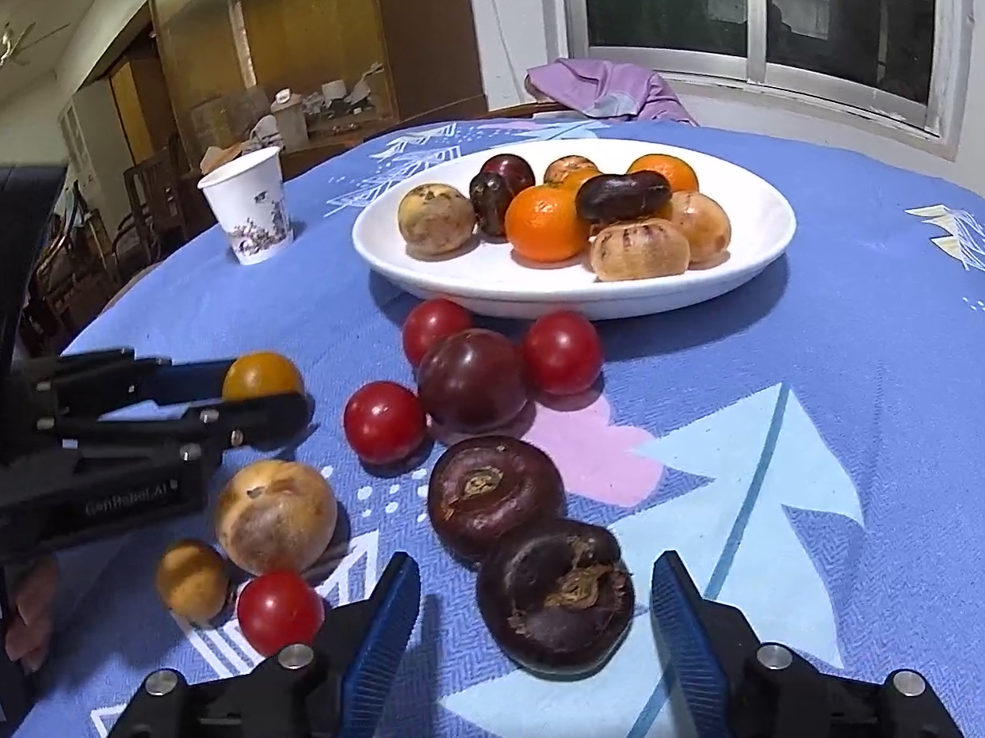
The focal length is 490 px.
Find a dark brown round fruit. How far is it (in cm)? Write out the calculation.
Position in the image: (488, 485)
Edge pixels: (431, 523), (547, 456)
Apparent size = √((547 - 431)² + (523 - 456)²) = 134 px
Physical size ≈ 4.0 cm
Depth = focal length · physical size / apparent size = 490 · 4.0 / 134 = 14.6 cm
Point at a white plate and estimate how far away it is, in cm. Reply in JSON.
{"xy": [519, 289], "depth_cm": 17.5}
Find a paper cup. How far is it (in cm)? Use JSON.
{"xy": [246, 188], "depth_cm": 28.6}
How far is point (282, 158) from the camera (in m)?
1.042
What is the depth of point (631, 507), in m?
0.154
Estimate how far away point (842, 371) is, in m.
0.188
